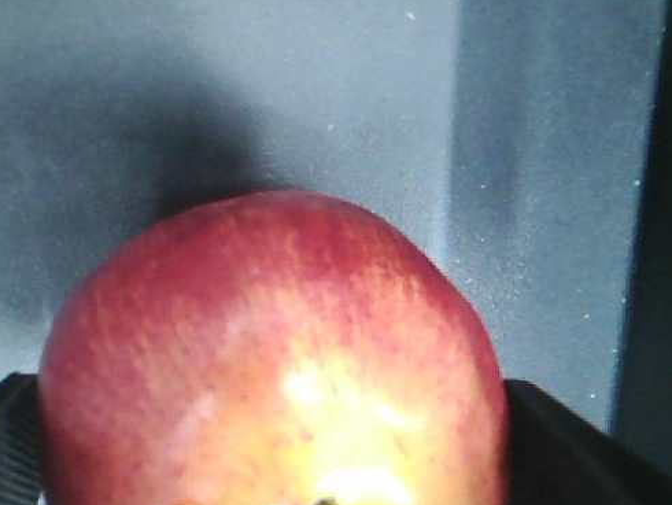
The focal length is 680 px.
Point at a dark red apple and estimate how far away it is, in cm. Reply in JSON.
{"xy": [274, 409], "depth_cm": 8.6}
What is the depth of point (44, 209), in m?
0.133
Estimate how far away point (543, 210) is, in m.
0.149
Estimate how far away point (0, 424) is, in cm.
9.4
